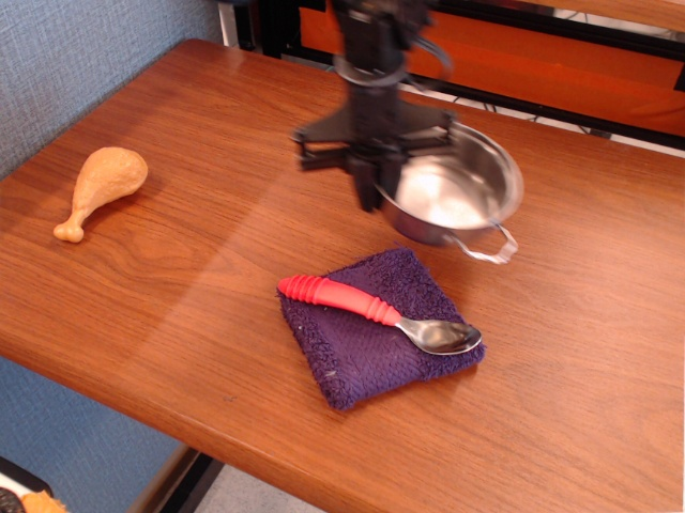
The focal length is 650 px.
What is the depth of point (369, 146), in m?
0.413
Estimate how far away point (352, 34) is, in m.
0.345
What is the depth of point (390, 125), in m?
0.388
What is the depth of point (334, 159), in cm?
41.2
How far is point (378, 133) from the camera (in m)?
0.391
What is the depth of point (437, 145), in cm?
41.3
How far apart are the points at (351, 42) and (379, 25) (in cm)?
2.3
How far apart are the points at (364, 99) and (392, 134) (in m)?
0.031
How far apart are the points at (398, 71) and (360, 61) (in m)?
0.022
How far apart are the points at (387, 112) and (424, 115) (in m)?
0.031
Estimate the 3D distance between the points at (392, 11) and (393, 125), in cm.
7.3
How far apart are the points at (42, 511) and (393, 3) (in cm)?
28.2
